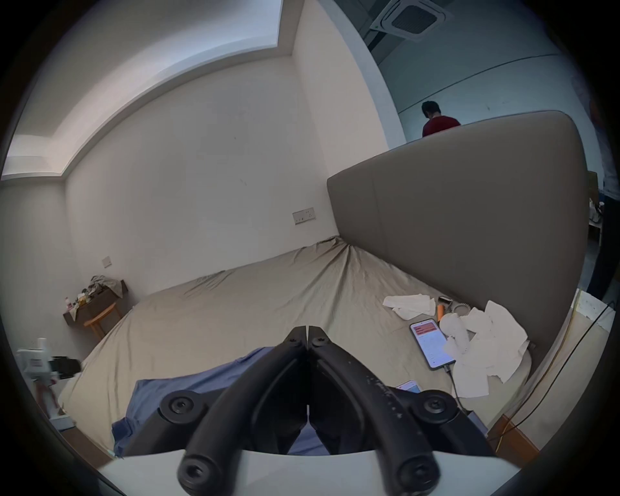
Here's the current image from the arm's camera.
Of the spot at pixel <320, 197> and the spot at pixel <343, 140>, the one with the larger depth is the spot at pixel <320, 197>.
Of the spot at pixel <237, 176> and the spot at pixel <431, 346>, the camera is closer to the spot at pixel <431, 346>.
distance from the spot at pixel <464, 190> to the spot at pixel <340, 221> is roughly 103.8 centimeters
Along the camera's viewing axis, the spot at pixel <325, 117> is 107.4 centimeters out.
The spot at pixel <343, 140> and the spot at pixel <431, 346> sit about 111.9 centimeters from each other.
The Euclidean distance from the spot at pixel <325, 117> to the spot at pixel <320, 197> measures 63.4 centimeters.
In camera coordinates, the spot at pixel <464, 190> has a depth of 32.5 centimeters.
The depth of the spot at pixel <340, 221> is 135.1 centimeters.
